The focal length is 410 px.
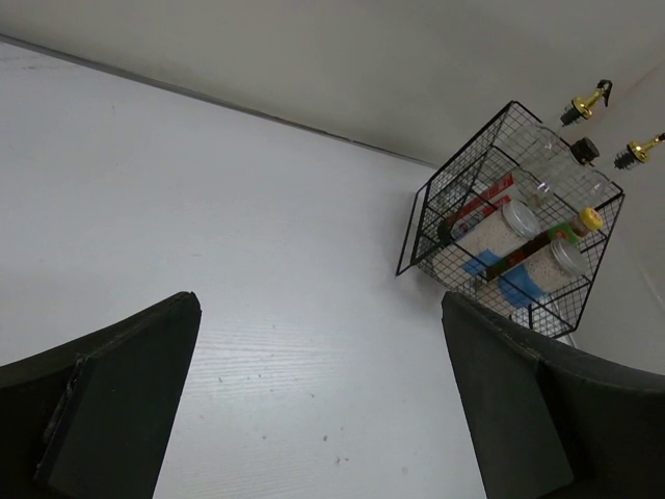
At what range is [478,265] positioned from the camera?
0.587 metres

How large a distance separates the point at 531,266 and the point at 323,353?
32.0 centimetres

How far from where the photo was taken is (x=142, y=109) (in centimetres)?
54.6

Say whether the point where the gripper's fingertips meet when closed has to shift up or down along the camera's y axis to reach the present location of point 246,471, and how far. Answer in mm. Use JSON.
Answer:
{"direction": "down", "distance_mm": 190}

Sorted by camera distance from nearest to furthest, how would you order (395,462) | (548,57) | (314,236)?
(395,462) < (314,236) < (548,57)

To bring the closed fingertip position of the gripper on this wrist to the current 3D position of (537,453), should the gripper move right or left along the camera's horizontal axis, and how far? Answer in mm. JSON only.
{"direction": "right", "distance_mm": 46}

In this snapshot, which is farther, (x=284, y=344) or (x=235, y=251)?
(x=235, y=251)

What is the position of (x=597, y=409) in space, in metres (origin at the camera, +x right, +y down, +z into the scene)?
(0.040, 0.023, 0.061)

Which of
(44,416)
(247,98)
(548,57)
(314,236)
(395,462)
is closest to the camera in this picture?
(44,416)

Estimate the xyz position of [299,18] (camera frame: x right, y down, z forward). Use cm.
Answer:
(-5.0, -33.4, 56.9)

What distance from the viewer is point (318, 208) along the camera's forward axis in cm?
62.2

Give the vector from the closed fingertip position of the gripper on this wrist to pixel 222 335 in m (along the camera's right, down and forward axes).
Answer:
(-0.117, 0.071, 0.293)

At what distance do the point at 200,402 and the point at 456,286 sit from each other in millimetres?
422

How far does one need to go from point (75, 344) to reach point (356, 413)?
42.3 cm

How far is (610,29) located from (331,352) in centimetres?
72.6

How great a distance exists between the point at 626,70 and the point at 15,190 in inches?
39.74

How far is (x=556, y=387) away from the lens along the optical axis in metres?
0.073

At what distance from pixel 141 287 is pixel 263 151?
29.4 cm

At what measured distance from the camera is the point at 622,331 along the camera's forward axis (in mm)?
780

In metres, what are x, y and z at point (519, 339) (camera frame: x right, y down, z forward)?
(0.043, 0.020, 0.095)

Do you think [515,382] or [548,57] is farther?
[548,57]

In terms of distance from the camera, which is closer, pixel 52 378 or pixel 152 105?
pixel 52 378

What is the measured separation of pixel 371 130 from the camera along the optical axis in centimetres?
77.8

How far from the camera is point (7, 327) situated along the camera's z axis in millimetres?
347

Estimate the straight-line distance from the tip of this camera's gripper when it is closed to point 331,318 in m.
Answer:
0.385

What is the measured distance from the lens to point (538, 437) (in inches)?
3.14

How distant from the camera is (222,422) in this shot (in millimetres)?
397
